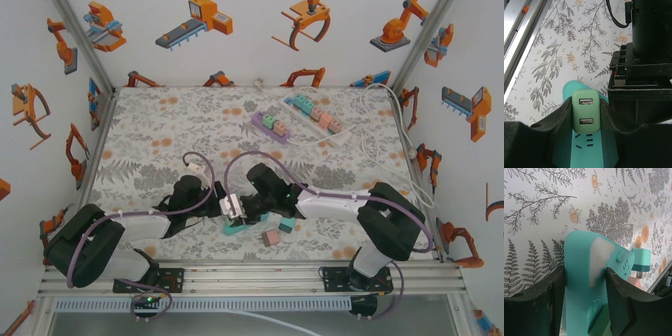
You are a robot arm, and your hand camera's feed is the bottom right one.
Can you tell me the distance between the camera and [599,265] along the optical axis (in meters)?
0.139

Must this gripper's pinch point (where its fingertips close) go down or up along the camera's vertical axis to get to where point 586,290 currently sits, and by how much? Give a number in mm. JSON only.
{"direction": "down", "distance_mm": 18}

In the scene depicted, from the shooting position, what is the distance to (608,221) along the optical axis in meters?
0.217

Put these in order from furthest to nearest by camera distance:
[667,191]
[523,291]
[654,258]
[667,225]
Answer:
[667,225], [667,191], [654,258], [523,291]

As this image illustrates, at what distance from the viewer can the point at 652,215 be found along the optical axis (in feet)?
1.124

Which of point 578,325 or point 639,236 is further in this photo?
point 639,236

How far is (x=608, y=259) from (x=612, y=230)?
87 mm

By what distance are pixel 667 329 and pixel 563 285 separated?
0.332ft

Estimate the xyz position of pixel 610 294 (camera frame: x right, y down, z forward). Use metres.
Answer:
(0.018, 0.034, 0.110)

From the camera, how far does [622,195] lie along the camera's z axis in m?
0.239

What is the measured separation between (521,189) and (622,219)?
172mm

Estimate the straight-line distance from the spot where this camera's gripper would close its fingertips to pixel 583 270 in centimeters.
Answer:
2.2

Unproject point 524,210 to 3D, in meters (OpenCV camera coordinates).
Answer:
(-0.059, -0.039, 0.125)

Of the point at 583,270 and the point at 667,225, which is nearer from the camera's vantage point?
the point at 583,270

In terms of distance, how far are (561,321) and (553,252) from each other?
3.40 inches

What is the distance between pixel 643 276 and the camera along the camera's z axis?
33.6cm

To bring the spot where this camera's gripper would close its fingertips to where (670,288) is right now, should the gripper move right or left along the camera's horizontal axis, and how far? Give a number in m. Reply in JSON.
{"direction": "right", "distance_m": 0.079}

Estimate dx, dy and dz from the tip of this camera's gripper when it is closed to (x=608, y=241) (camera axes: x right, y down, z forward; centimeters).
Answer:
(2.6, -3.0, 0.1)

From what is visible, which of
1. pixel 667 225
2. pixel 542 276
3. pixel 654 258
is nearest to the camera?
pixel 542 276

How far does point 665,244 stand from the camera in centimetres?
43.6

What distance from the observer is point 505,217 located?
0.114 meters

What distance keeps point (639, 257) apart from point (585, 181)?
6.61 inches

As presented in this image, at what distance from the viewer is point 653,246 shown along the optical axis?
1.194ft

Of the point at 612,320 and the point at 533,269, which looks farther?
the point at 533,269

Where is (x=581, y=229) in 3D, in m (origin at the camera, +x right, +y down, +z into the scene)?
(-0.009, -0.029, 0.178)

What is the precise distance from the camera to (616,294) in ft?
0.284

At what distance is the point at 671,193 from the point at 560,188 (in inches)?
16.70
